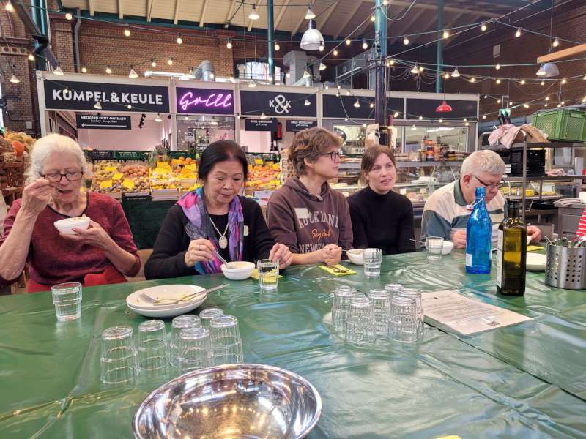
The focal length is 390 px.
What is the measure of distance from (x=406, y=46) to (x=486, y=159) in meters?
14.8

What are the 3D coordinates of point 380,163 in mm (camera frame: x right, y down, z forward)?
(638, -408, 2838)

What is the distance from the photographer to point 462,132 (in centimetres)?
923

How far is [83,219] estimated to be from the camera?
171 centimetres

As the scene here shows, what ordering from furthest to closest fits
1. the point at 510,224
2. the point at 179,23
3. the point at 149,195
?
the point at 179,23 → the point at 149,195 → the point at 510,224

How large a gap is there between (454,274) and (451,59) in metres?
17.1

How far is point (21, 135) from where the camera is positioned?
484cm

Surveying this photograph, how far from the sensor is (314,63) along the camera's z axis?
13.3 metres

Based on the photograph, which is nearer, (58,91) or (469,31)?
(58,91)

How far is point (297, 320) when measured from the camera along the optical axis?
1253 millimetres

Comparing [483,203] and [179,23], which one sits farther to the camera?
[179,23]

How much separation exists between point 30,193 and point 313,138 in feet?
5.27

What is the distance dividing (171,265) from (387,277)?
1.01 m

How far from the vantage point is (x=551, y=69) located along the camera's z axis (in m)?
9.72

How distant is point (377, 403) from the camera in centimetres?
80

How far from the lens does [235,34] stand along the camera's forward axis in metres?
14.1

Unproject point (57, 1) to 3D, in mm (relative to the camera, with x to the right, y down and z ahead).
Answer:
(-6628, -6154, 10961)

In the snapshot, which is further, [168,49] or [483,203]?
[168,49]

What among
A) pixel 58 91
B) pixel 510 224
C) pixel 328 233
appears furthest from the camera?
pixel 58 91

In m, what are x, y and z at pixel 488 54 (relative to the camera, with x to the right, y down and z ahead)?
(7.45, -6.30, 14.86)

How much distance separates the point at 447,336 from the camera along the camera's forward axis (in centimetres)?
112

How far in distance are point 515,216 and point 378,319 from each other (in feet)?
2.54

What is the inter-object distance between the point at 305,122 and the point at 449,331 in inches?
302
